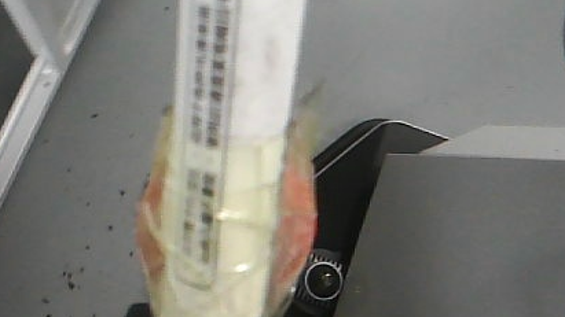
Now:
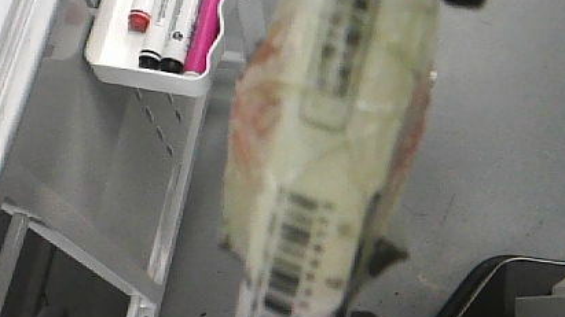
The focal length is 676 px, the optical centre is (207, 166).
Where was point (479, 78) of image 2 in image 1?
out of view
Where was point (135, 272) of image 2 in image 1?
[49, 25]
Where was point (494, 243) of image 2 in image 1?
[380, 106]
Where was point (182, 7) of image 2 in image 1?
out of view
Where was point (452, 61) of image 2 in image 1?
out of view
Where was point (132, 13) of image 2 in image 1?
out of view
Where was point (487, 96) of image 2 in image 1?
out of view
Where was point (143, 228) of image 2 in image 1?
out of view
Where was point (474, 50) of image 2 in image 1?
out of view
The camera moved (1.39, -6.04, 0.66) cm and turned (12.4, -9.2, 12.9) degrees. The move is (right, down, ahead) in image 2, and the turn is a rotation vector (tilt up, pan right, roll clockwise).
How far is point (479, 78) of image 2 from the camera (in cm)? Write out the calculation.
Match in image 1: out of view, so can't triangulate
Depth ≈ 113.2 cm
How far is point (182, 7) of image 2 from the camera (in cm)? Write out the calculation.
Match in image 1: out of view, so can't triangulate
Depth ≈ 45.4 cm
